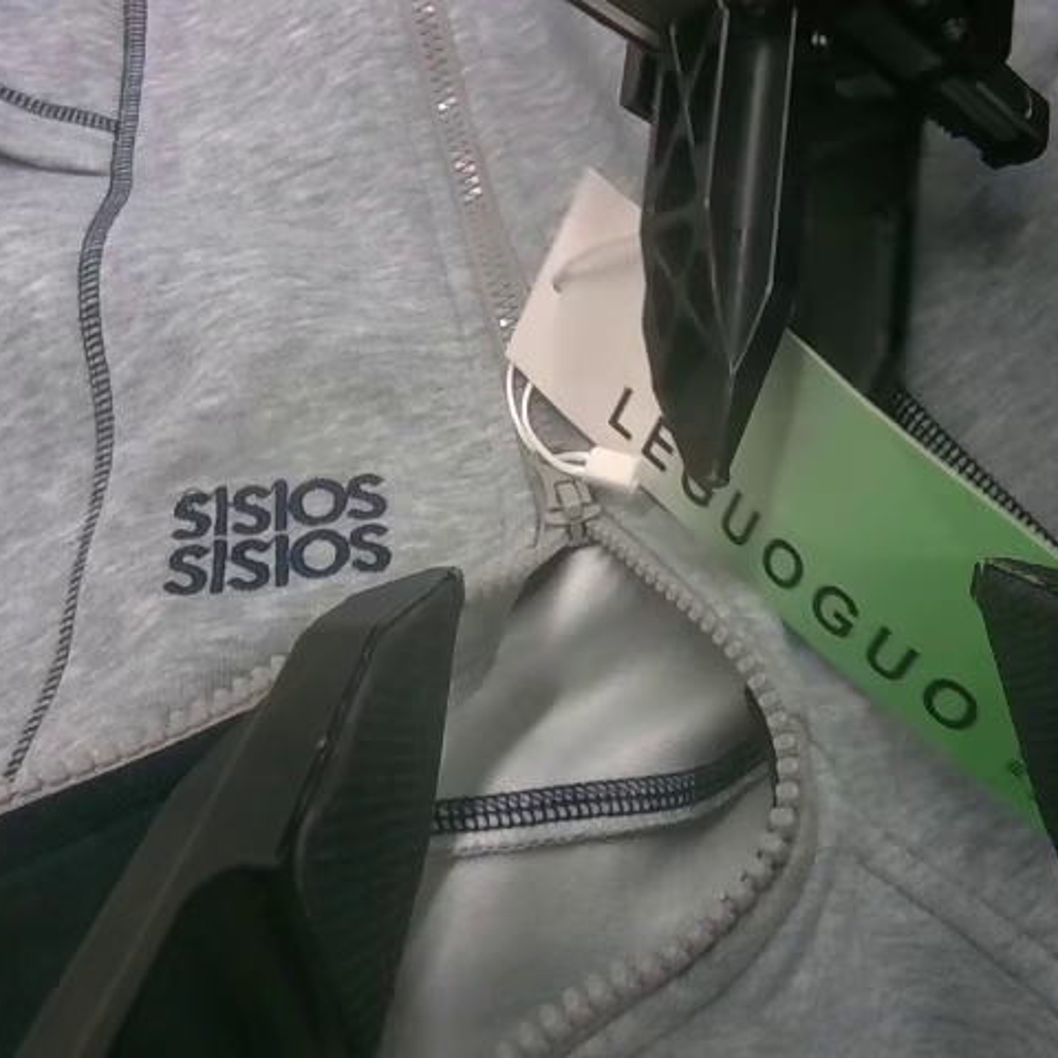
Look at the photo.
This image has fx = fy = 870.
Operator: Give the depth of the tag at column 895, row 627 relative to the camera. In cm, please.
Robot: approximately 14.4 cm
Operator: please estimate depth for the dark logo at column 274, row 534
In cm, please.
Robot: approximately 17.6 cm
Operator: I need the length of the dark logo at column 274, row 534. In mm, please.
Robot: approximately 41 mm
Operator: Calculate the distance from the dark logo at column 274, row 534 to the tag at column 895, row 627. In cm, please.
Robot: approximately 12.1 cm
